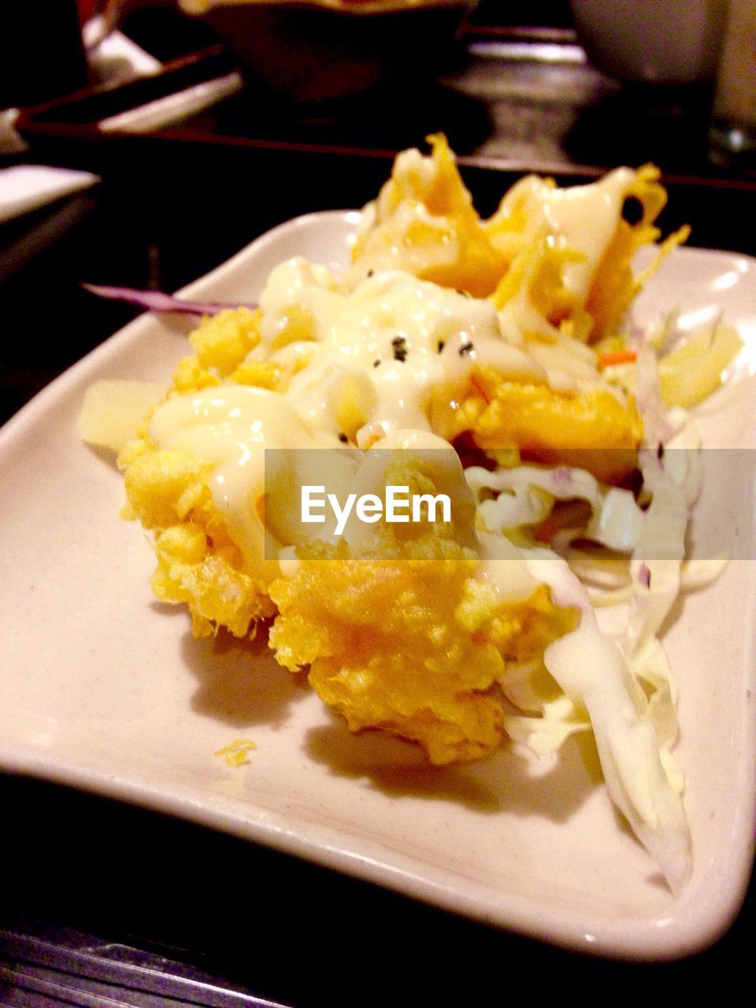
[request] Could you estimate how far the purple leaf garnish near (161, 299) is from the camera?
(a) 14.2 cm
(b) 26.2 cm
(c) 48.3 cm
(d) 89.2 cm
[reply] b
